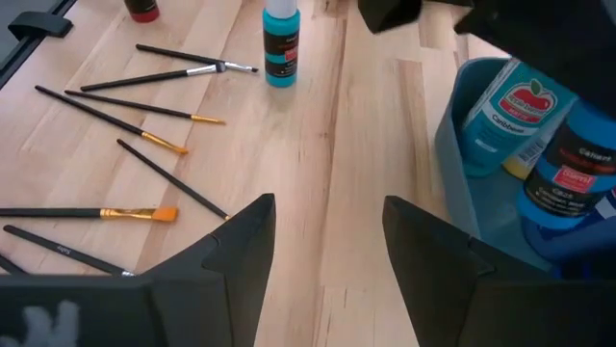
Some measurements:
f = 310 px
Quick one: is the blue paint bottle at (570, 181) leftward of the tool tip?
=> No.
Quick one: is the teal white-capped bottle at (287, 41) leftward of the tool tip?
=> Yes.
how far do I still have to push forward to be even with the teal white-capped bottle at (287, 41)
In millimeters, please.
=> 211 mm.
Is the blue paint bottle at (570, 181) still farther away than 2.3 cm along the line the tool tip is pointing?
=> Yes.
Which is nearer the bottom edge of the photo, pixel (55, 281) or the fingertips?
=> Pixel (55, 281).
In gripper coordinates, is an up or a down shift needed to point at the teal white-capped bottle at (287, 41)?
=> Up.
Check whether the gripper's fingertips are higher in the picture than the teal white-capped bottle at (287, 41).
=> No.
